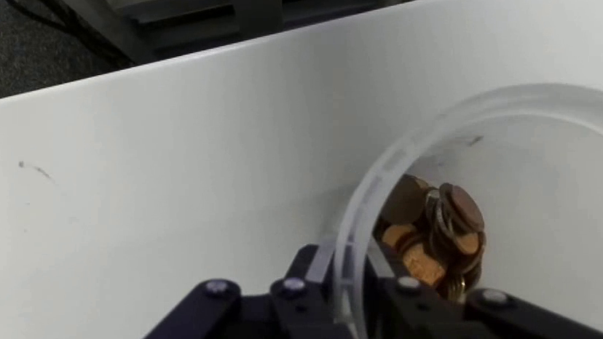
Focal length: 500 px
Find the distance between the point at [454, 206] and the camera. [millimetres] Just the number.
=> 216
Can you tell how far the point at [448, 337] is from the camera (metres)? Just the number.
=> 0.101
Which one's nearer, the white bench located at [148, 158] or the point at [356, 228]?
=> point at [356, 228]
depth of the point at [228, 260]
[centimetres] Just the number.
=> 26.2
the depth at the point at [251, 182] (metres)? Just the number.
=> 0.265
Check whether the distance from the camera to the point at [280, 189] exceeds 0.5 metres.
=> No
